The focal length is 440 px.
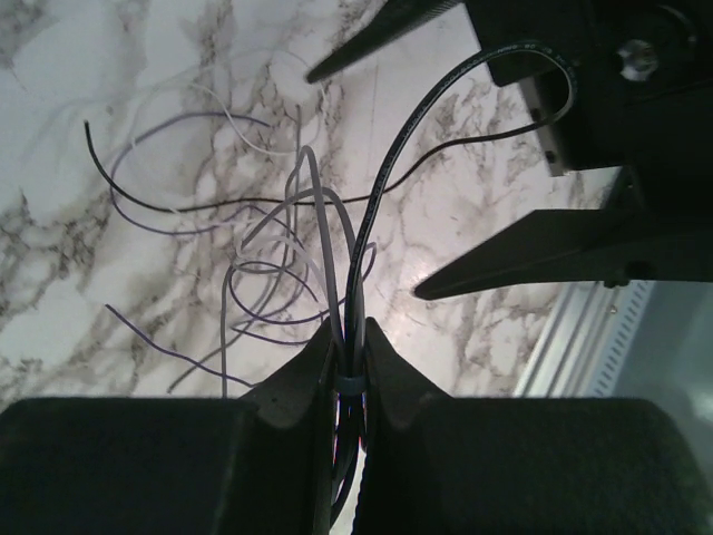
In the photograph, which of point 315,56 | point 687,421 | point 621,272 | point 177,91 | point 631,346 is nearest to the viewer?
point 621,272

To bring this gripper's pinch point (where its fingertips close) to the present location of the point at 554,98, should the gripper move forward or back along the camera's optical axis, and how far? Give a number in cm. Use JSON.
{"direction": "forward", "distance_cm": 2.9}

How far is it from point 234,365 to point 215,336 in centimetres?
2.6

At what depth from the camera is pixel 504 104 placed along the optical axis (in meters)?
0.443

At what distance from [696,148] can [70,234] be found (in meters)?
0.334

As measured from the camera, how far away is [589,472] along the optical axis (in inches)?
1.19

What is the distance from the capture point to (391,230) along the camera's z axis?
38.4 cm

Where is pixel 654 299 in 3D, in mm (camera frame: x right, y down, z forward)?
(363, 37, 526)

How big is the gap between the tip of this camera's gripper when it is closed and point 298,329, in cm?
20.2

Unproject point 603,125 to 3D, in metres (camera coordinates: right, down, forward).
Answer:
(0.096, -0.056, 0.168)

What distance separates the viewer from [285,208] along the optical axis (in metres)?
0.345

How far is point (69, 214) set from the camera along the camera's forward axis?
0.287 meters

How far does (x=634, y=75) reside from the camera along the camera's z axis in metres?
0.146

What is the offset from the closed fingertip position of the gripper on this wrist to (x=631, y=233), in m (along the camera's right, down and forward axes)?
(0.102, -0.030, 0.000)

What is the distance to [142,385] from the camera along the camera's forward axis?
0.299 metres

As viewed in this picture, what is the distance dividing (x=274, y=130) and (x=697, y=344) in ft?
1.923

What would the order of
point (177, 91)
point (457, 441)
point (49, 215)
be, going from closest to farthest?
1. point (457, 441)
2. point (49, 215)
3. point (177, 91)

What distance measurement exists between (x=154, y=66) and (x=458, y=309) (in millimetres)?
318

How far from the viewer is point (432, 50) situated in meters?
0.411

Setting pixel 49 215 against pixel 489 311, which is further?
pixel 489 311

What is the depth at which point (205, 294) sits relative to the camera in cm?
31.9

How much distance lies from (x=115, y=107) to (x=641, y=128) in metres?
0.314

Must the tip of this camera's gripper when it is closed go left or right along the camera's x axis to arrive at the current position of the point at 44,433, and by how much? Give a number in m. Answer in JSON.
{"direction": "left", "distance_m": 0.017}

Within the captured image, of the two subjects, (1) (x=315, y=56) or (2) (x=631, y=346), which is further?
(2) (x=631, y=346)

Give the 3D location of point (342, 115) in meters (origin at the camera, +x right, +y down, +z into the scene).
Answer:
(-0.012, -0.131, 0.370)

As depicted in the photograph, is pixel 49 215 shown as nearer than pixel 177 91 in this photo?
Yes
